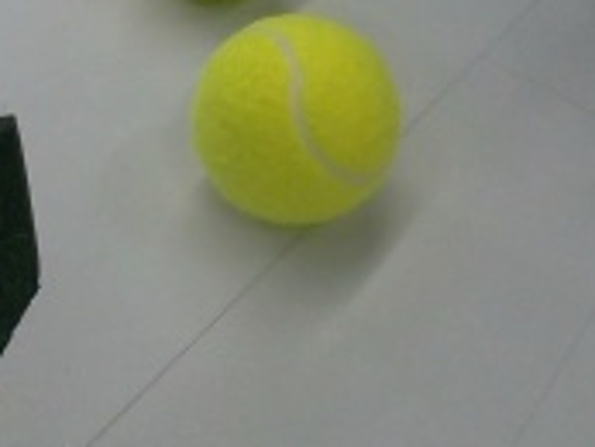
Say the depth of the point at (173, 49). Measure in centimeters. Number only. 31
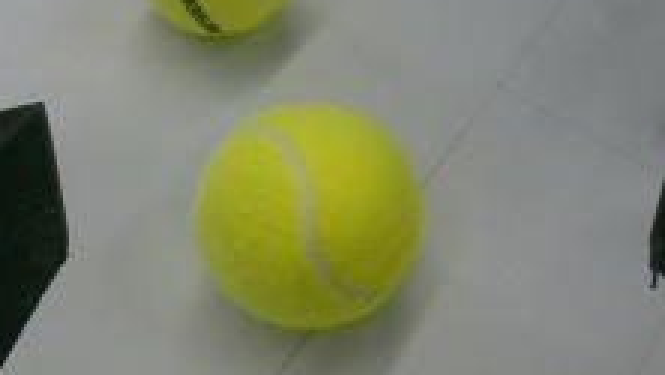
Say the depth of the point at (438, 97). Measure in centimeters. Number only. 27
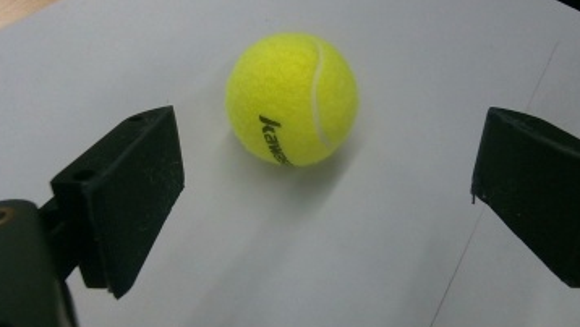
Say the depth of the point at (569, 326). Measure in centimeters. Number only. 17
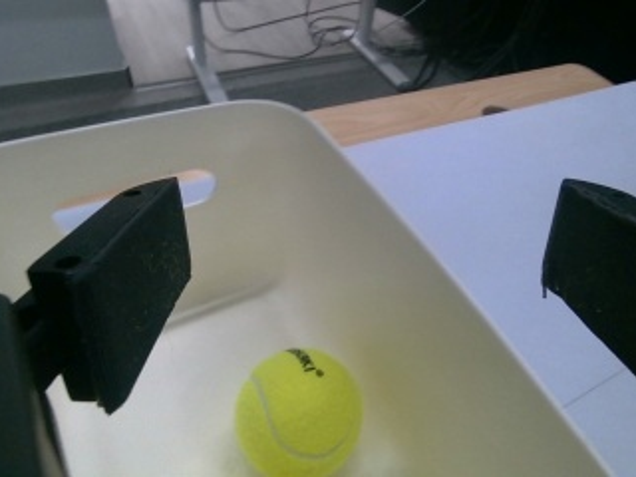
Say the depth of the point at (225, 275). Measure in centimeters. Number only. 30
